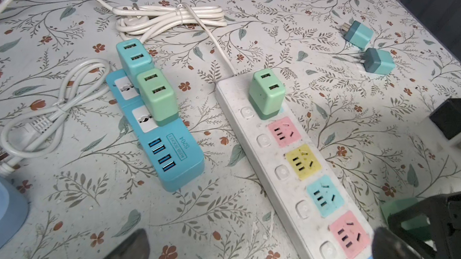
How far forward of the tool tip is the green plug near (156, 91), along the tool axis?
Answer: 154 millimeters
How far forward of the tool tip is the blue power strip near (171, 148), along the tool axis?
Answer: 143 millimeters
For alignment with the green plug near (156, 91), how much vertical motion in the tool frame does the gripper need?
Answer: up by 3 millimeters
